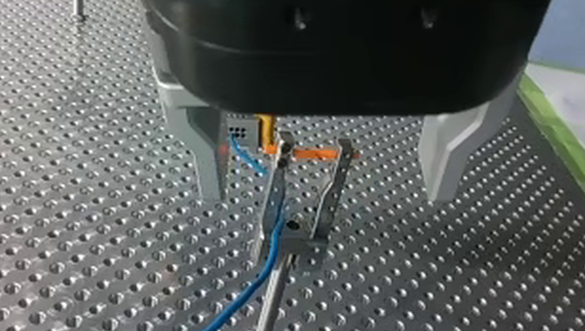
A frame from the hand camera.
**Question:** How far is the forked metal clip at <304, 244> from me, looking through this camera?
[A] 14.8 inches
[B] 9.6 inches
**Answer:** B

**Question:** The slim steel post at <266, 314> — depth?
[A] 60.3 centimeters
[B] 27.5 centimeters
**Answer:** B

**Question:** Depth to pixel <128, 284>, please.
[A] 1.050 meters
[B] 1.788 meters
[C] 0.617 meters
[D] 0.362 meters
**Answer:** D

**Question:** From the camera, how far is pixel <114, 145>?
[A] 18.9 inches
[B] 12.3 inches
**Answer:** A

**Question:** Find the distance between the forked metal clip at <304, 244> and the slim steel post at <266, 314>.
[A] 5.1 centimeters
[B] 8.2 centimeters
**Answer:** A

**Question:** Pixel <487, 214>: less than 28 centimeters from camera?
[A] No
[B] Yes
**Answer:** A

